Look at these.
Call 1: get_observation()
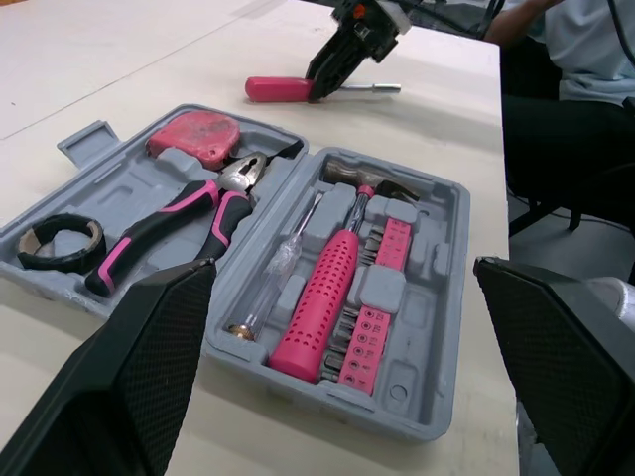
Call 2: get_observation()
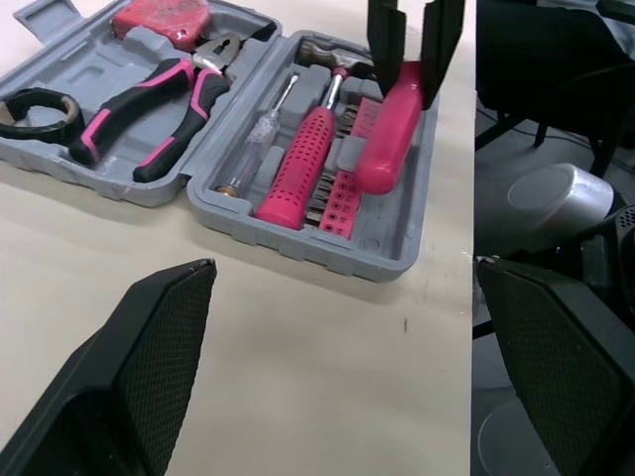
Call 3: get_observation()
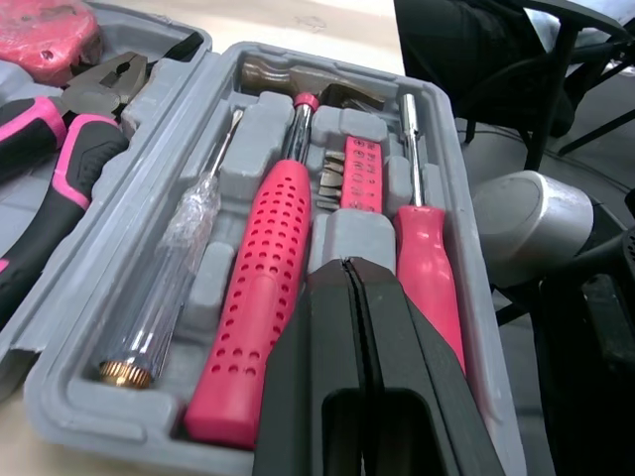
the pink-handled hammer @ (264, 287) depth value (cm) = 11.8
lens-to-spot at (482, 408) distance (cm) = 10.8
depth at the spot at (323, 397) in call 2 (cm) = 16.6
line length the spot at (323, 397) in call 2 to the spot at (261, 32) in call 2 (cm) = 26.9
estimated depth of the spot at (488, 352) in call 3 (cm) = 11.7
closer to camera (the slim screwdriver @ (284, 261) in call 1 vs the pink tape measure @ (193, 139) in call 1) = slim screwdriver
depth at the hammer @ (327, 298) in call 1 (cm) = 20.7
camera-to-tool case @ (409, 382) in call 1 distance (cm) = 18.7
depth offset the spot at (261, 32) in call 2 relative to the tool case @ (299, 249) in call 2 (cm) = 10.6
